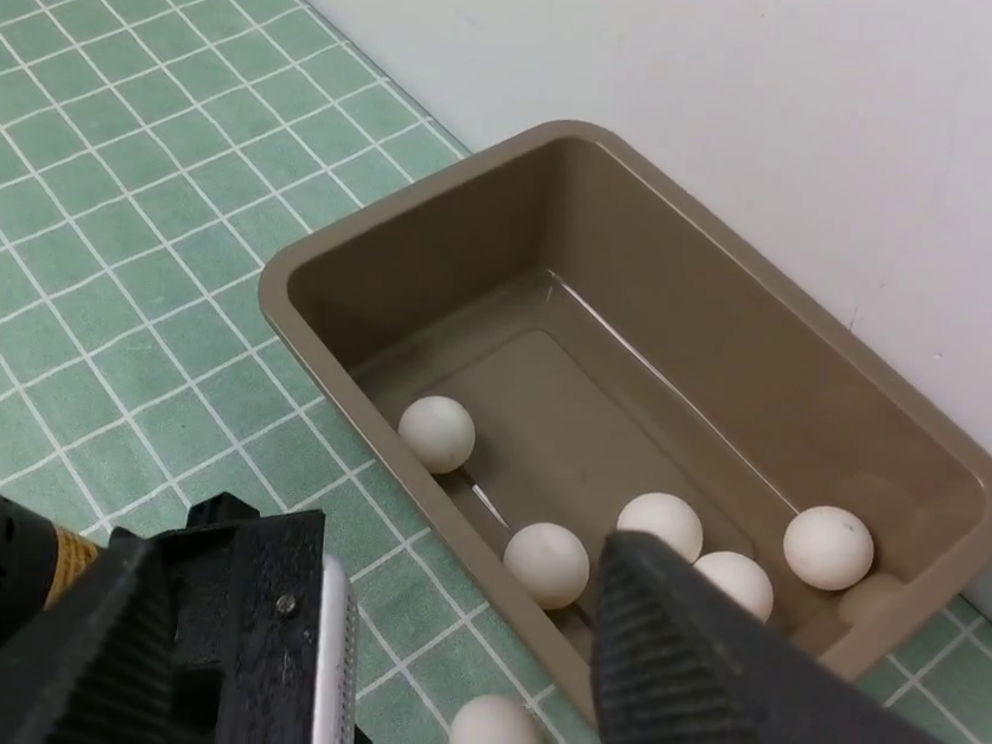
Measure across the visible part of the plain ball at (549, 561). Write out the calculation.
Actual span ~ 3.9 cm
Edges: (521, 530), (580, 595)
Span in pixels = sqrt((580 - 521)**2 + (595 - 530)**2) = 88 px
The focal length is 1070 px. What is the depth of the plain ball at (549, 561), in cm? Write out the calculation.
Depth = focal length * actual span / span in pixels = 1070 * 3.9 / 88 = 47.4 cm
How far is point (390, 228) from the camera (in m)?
0.551
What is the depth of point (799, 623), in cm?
52.0
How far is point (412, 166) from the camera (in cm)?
70.0
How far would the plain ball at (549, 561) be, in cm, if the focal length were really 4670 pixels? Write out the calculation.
Depth = focal length * actual span / span in pixels = 4670 * 3.9 / 88 = 207.0 cm
